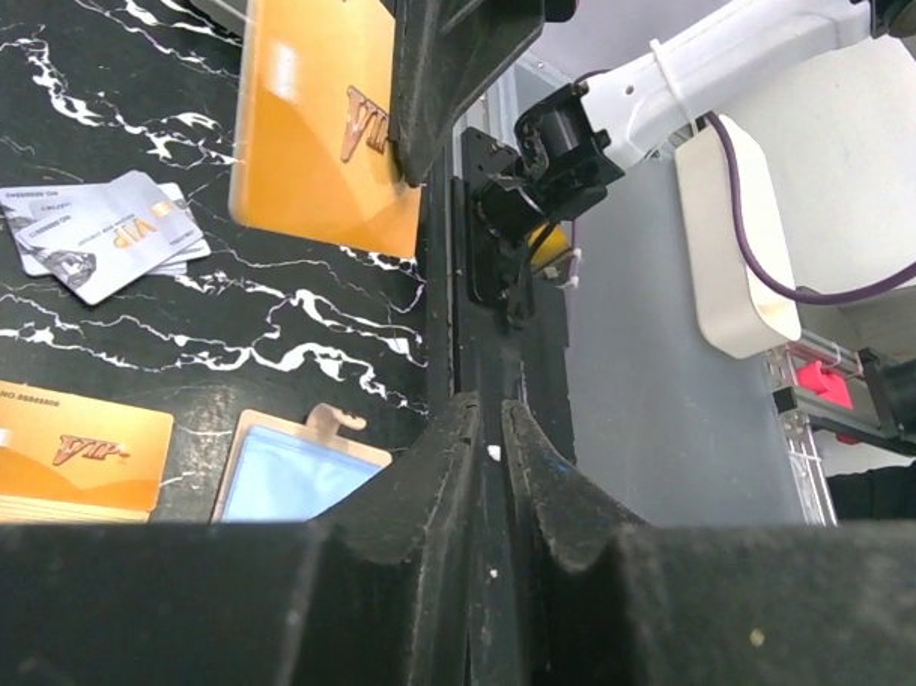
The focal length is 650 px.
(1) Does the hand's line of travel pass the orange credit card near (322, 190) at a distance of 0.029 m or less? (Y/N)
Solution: N.
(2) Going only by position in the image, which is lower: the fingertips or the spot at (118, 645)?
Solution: The spot at (118, 645).
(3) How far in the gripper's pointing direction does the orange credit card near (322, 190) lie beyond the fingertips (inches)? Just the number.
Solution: 0.7
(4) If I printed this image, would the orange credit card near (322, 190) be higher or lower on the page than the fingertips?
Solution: Higher.
